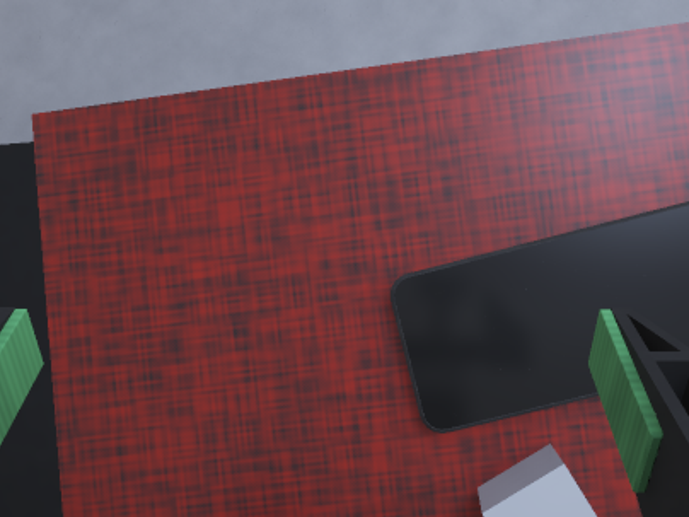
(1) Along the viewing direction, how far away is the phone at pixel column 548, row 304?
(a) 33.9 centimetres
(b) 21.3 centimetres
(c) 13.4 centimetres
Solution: a
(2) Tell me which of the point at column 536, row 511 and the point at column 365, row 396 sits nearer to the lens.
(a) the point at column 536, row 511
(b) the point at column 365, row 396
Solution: a
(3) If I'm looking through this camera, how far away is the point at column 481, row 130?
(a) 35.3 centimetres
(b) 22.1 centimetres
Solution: a
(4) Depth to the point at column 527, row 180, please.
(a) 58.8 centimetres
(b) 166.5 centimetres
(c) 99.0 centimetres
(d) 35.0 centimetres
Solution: d
